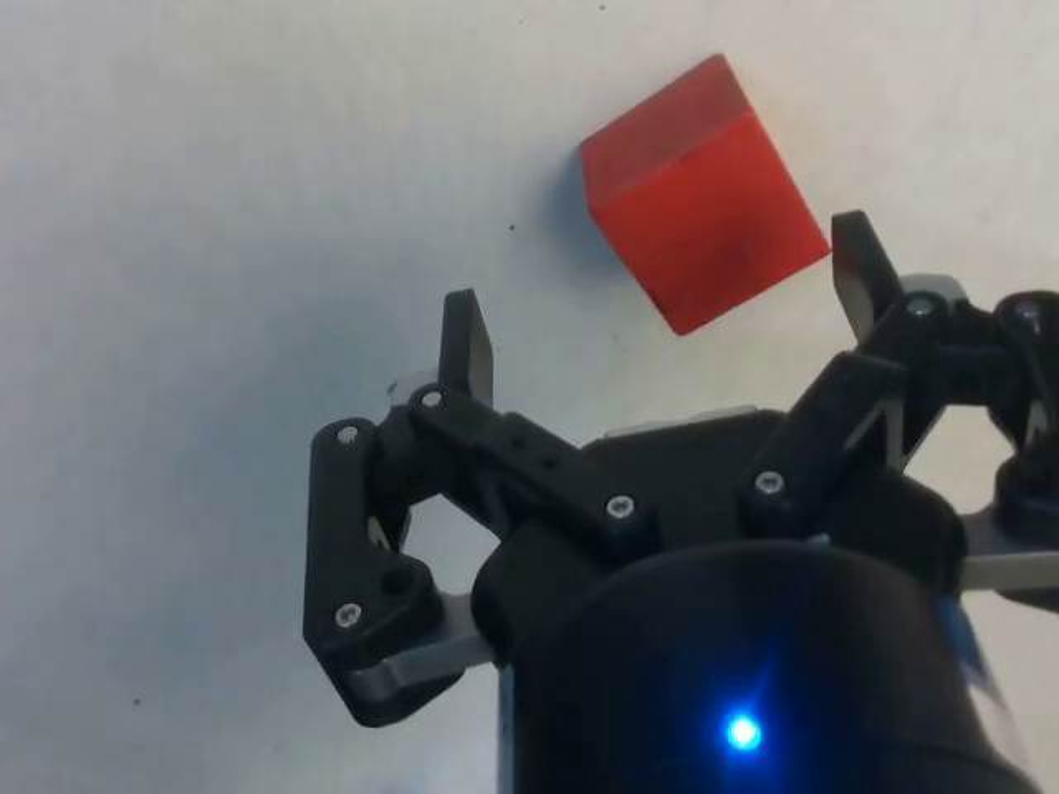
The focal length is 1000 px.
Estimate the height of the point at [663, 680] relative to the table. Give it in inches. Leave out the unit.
9.1
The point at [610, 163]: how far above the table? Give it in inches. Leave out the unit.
1.1
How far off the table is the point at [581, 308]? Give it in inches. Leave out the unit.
0.0
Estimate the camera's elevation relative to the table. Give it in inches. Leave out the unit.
11.9
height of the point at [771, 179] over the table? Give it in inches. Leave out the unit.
2.0
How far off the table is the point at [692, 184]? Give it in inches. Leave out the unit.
2.0
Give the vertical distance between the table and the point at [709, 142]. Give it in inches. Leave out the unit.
2.0
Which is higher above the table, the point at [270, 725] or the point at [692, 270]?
point at [692, 270]
